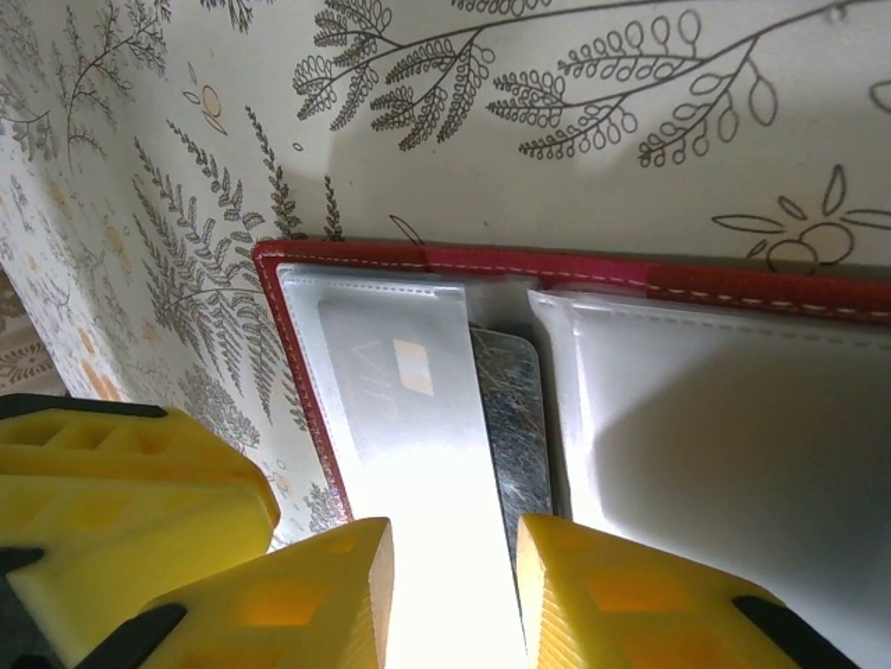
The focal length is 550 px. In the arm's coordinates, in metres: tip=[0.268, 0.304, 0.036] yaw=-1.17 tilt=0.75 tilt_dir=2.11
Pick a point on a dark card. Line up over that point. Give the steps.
Dark card: pixel (510, 418)
Going straight down, the gripper lands at: (506, 494)
Offset right in the picture ≈ -0.001 m
Offset up in the picture ≈ 0.018 m
Picture right, in the arm's axes = (cos(yaw), sin(yaw)) = (cos(-1.17), sin(-1.17)) = (0.390, -0.921)
Picture up, in the arm's axes = (-sin(yaw), cos(yaw)) = (0.921, 0.390)
Move = offset right * picture right + offset up * picture up = -0.001 * (0.390, -0.921) + 0.018 * (0.921, 0.390) = (0.016, 0.008) m
Target = tip + move = (0.268, 0.304) + (0.016, 0.008) = (0.284, 0.312) m
Distance to move = sqrt(0.016^2 + 0.008^2) = 0.018 m
Already lined up (within 0.02 m)? 0.018 < 0.02, so yes
